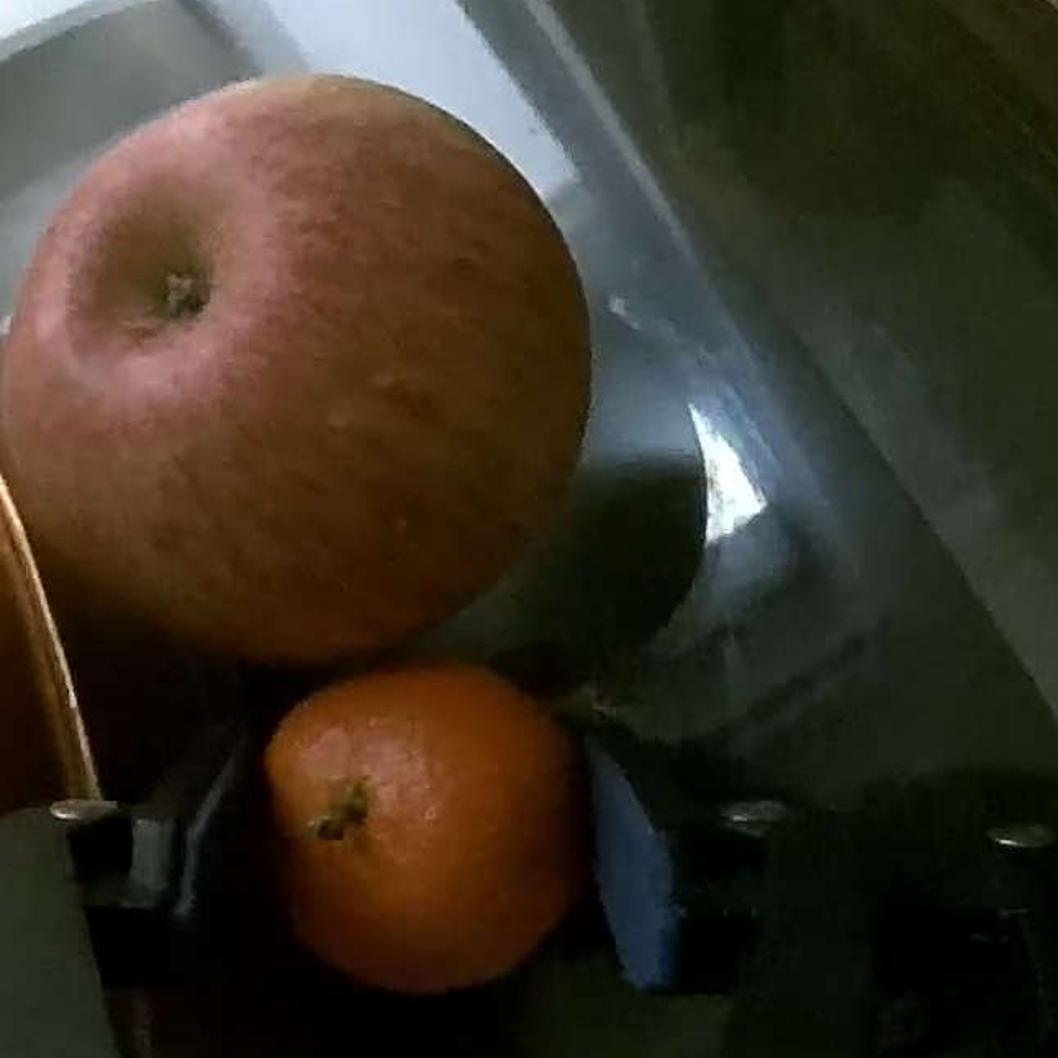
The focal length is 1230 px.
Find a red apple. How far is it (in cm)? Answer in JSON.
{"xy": [302, 320], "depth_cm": 12.7}
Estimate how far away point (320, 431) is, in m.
0.128
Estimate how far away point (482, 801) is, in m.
0.120
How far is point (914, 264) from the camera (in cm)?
17.6
